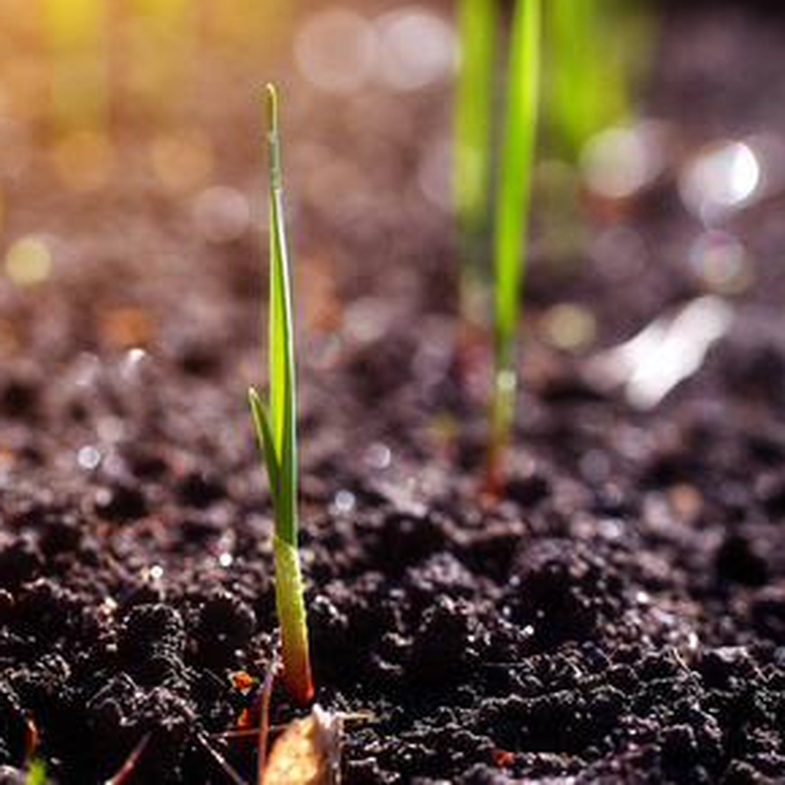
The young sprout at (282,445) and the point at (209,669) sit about 4.9 cm from each other.
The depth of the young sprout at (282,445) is 26.8 cm.
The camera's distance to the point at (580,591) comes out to 31.2 cm.
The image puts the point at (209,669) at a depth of 29.3 cm.
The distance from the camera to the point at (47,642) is 29.8 cm.
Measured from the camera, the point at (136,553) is 32.7 cm away.
